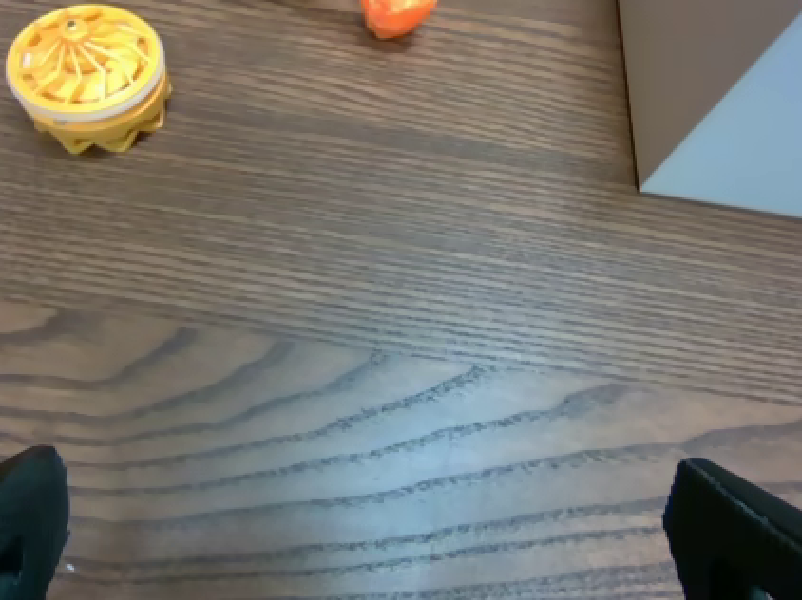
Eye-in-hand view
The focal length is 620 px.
Input: Does the robot need to move its hand up or down, as its camera sees things, to point at the round yellow toy seen at (88, 78)? Answer in a sentence.
Output: Per the wrist feed, pointing the jaws at the round yellow toy seen at (88, 78) needs a move up.
Input: How far left or right should I steer the arm to line up with the round yellow toy seen at (88, 78)? Answer in a sentence.
Output: The TCP must translate sideways to align with the round yellow toy seen at (88, 78), by 3.6 inches left.
Input: how far till the fingertips are even with the round yellow toy seen at (88, 78)
Answer in a sentence.
Output: In the pointing direction, the distance still to close between the jaws and the round yellow toy seen at (88, 78) is 5.4 inches.
